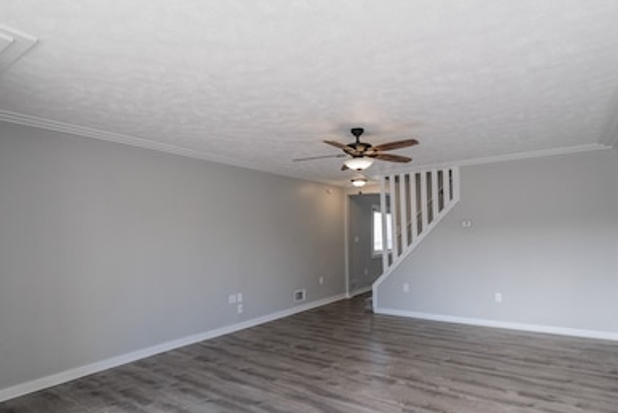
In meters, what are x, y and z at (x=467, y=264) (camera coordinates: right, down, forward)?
(2.37, 0.87, 5.27)

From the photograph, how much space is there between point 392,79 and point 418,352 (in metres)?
3.02

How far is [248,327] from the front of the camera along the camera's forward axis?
5.41 m

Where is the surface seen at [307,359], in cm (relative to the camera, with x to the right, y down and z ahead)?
(0, 171, 401)

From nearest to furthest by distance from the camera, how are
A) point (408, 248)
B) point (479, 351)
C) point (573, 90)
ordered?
point (573, 90) → point (479, 351) → point (408, 248)

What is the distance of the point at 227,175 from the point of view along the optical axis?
5.34m

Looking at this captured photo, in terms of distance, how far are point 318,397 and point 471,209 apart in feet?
11.8

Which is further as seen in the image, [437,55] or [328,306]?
[328,306]

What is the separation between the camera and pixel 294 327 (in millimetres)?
5409

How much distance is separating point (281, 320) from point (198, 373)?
7.45 feet

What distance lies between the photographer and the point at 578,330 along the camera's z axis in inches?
172

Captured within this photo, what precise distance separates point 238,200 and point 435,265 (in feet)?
10.3

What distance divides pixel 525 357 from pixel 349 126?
3.08 metres

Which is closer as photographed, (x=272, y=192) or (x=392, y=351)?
(x=392, y=351)

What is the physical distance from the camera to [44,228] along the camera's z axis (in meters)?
3.60

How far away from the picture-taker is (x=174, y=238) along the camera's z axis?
4635 mm

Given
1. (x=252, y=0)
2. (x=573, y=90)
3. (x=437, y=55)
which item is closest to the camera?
(x=252, y=0)

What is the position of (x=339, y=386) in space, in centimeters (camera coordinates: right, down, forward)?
(29, 164, 322)

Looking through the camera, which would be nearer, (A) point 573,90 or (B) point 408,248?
(A) point 573,90

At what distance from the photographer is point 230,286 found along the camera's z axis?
5267 millimetres

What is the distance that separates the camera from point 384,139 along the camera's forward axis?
408 centimetres

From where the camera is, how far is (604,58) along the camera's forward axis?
7.29ft

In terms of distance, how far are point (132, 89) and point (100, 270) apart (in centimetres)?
209
